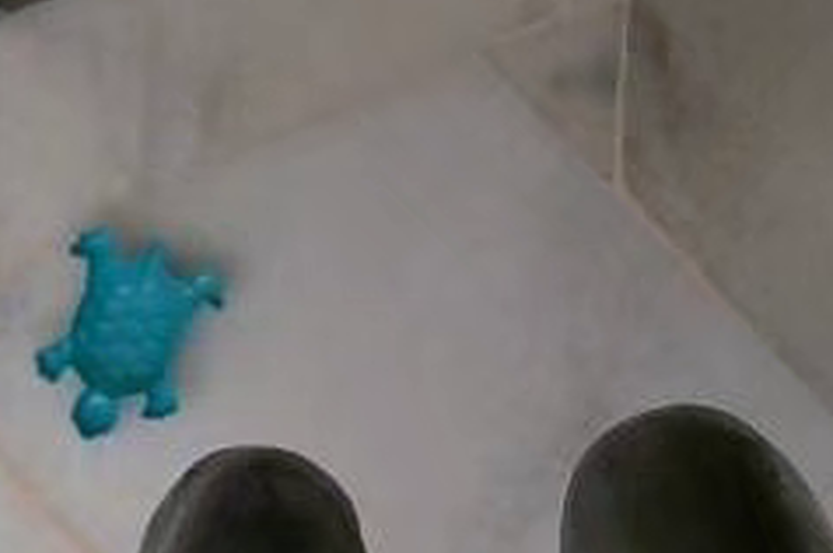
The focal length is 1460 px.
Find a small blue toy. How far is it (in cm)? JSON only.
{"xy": [131, 320], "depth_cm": 64.9}
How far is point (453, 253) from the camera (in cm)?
65.3
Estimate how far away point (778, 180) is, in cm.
65.4
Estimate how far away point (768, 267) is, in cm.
65.3
